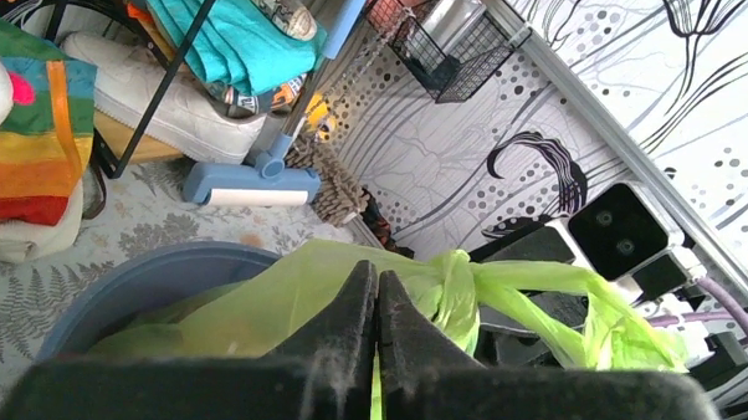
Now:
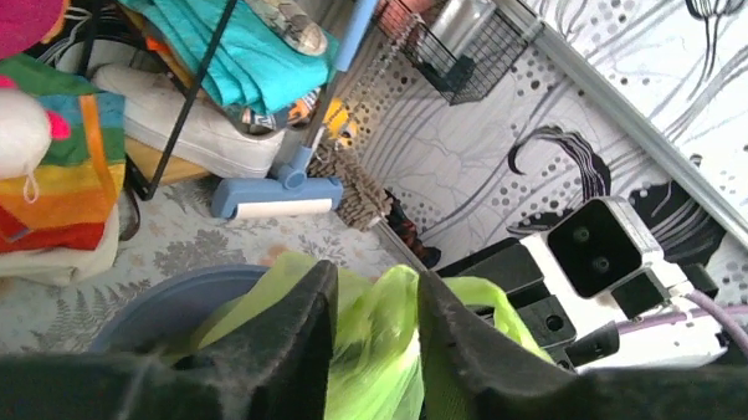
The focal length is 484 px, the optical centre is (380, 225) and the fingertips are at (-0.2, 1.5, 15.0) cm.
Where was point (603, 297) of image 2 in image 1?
[622, 281]
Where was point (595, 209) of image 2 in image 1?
[619, 194]
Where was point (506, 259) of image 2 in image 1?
[539, 240]
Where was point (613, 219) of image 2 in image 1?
[638, 202]
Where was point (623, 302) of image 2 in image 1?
[644, 284]
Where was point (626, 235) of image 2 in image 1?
[652, 217]
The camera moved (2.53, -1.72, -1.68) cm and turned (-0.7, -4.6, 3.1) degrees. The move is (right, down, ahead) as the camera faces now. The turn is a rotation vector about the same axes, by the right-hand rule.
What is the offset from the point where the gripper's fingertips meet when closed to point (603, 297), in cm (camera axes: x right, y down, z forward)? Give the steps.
Same point in image 1: (622, 281)
Lens distortion: small
With the camera's turn undone = (622, 281) rotated by (0.7, 4.6, -3.1) degrees = (675, 263)
Shift in x = 675 - 603 = 72 px
Pixels from centre = 675 - 380 = 295 px
Depth = (focal length * move right - pixels from centre * move ahead) / shift = (484 * 2.53 - 295 * (-1.68)) / 72 = (1224.52 - (-495.6)) / 72 = 1720.12 / 72 = 23.9 cm
Right of the camera = (x - centre x) * depth / focal length = (603 - 380) * 23.9 / 484 = 11.0 cm
Down from the camera = (y - centre y) * depth / focal length = (297 - 225) * 23.9 / 484 = 3.6 cm
From the fingertips = (right, down, depth) - fingertips = (11.0, 3.6, 23.9) - (-0.2, 1.5, 15.0) = (11.2, 2.1, 8.9) cm
If I closed now, would that point be between the fingertips? no
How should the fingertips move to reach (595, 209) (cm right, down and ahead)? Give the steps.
Same point in image 1: (619, 194)
Lens distortion: small
With the camera's turn undone = (619, 194) rotated by (0.7, 4.6, -3.1) degrees = (667, 172)
Shift in x = 667 - 595 = 72 px
Pixels from centre = 667 - 380 = 287 px
Depth = (focal length * move right - pixels from centre * move ahead) / shift = (484 * 2.53 - 287 * (-1.68)) / 72 = (1224.52 - (-482.16)) / 72 = 1706.68 / 72 = 23.7 cm
Right of the camera = (x - centre x) * depth / focal length = (595 - 380) * 23.7 / 484 = 10.5 cm
Down from the camera = (y - centre y) * depth / focal length = (209 - 225) * 23.7 / 484 = -0.8 cm
From the fingertips = (right, down, depth) - fingertips = (10.5, -0.8, 23.7) - (-0.2, 1.5, 15.0) = (10.7, -2.3, 8.7) cm
If I closed now, would that point be between the fingertips? no
